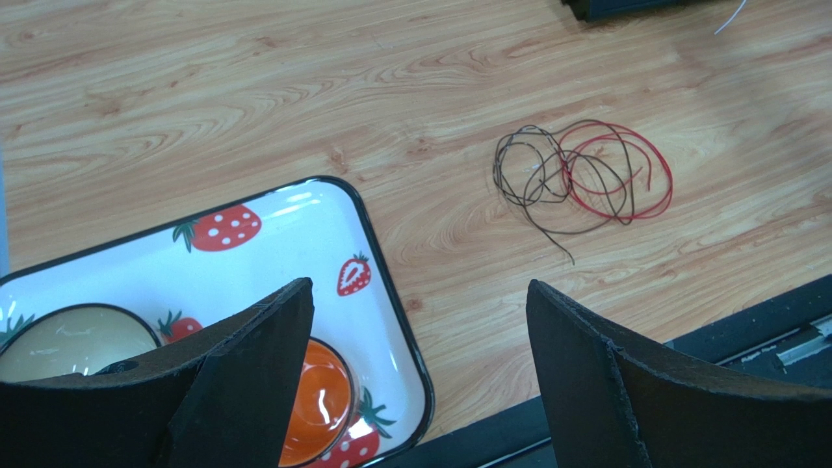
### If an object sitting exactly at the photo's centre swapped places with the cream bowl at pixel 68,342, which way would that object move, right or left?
left

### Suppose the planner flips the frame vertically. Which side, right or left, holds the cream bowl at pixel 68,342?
left

